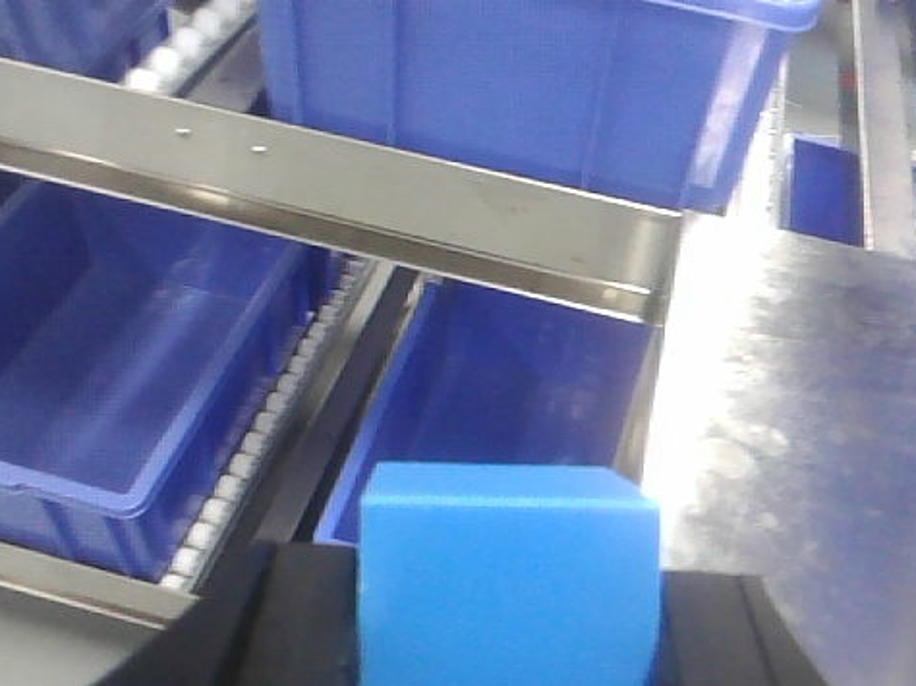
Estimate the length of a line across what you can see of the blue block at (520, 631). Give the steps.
Real span ≈ 3.2 cm
Edge pixels: (359, 629), (655, 633)
Span in pixels = sqrt((655 - 359)^2 + (633 - 629)^2) = 296 px
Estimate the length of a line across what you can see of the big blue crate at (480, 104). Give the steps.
Real span ≈ 32.2 cm
Edge pixels: (271, 104), (762, 104)
Span in pixels = 762 - 271 = 491 px
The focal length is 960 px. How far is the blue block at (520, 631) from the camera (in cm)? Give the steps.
Distance = focal length * real span / span in pixels = 960 * 3.2 / 296 = 10.4 cm
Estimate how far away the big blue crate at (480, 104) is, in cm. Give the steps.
Distance = focal length * real span / span in pixels = 960 * 32.2 / 491 = 63.0 cm
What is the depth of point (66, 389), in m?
1.15
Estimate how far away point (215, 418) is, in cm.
101.5
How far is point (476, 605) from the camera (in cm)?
10.4
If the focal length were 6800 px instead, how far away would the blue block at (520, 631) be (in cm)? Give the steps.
Distance = focal length * real span / span in pixels = 6800 * 3.2 / 296 = 73.5 cm
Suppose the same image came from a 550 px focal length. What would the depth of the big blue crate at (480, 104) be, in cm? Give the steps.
Distance = focal length * real span / span in pixels = 550 * 32.2 / 491 = 36.1 cm
